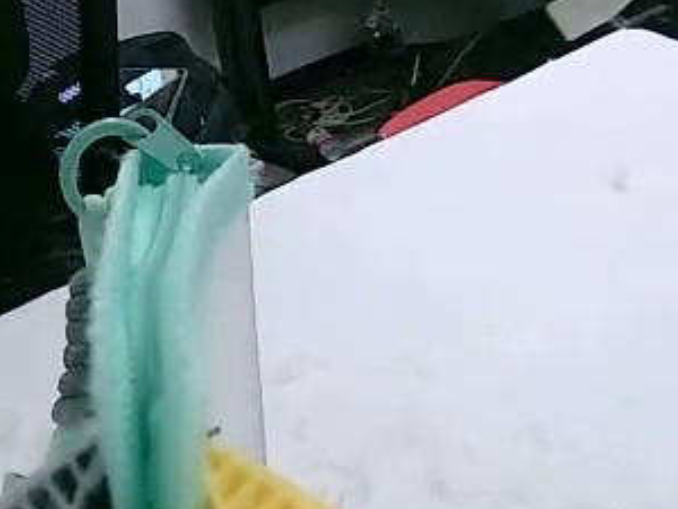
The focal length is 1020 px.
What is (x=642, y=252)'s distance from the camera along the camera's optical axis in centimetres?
49.2

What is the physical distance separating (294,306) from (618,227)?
16.0 cm

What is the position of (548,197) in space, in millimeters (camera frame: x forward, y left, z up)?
(545, -107, 29)

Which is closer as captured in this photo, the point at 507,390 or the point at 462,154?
the point at 507,390

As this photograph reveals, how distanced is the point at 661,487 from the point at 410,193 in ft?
0.79

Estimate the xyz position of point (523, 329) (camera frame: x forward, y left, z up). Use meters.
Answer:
(0.458, -0.079, -0.032)

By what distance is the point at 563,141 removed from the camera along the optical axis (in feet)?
1.94

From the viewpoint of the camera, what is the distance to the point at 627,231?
50.8 cm

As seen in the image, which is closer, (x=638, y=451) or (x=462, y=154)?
(x=638, y=451)

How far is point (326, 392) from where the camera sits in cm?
44.0

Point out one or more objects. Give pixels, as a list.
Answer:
- pouch (168,363)

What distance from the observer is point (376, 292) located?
0.50 metres

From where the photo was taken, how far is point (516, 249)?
50.9cm

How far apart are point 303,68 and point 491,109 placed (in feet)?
6.21

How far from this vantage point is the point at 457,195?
56.2 cm

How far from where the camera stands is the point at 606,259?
493mm

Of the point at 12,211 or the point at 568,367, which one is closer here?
the point at 568,367

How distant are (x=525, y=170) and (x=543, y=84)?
0.11m
